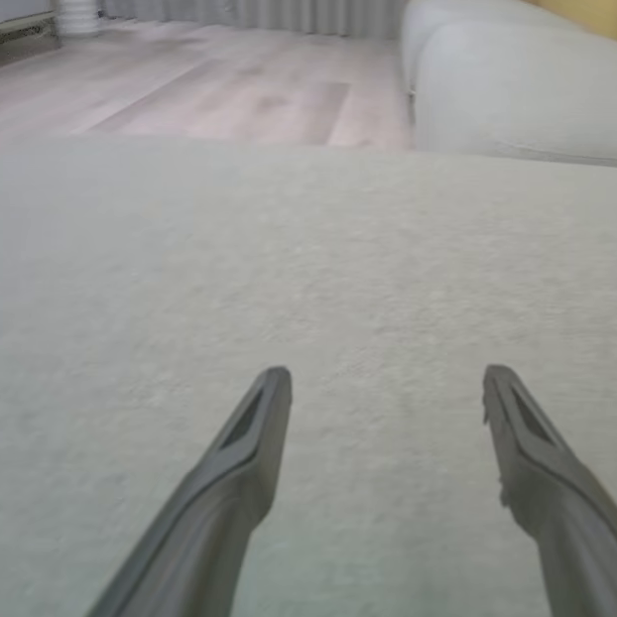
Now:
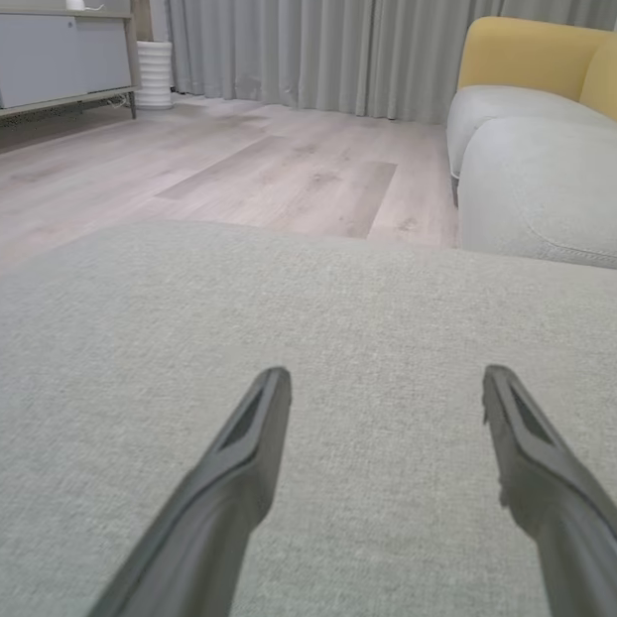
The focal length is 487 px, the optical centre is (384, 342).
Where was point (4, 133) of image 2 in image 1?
out of view
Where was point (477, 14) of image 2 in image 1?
out of view
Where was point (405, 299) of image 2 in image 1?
[341, 193]
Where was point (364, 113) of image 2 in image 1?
[312, 30]
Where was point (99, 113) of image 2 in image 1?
[19, 45]
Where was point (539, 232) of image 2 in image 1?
[493, 134]
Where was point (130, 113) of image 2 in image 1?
[54, 42]
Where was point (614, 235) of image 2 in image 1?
[571, 133]
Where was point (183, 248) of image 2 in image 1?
[95, 157]
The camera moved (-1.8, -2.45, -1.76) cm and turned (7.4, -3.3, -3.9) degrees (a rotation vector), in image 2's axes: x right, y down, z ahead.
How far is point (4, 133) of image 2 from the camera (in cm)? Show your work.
In image 1: out of view, so can't triangulate
Estimated depth ≈ 210.9 cm
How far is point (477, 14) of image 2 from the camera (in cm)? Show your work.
In image 1: out of view, so can't triangulate
Estimated depth ≈ 310.4 cm
